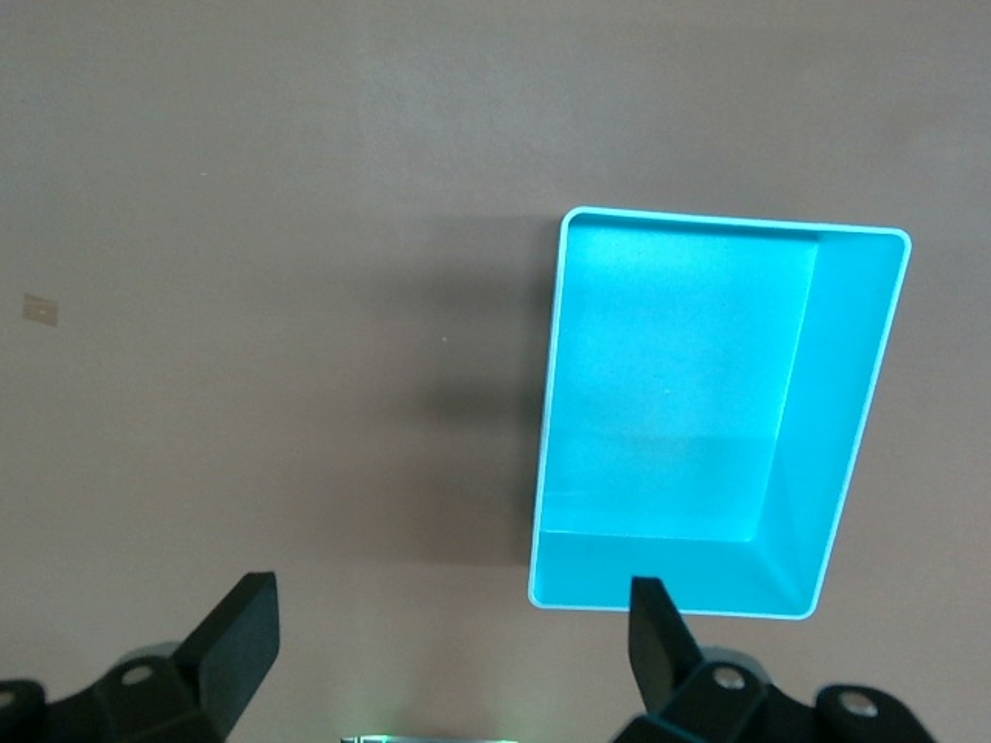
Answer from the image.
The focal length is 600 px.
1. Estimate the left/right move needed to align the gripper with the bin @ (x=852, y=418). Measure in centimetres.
28.3 centimetres right, roughly.
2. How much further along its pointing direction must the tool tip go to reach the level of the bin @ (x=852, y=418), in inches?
About 11.3 inches.
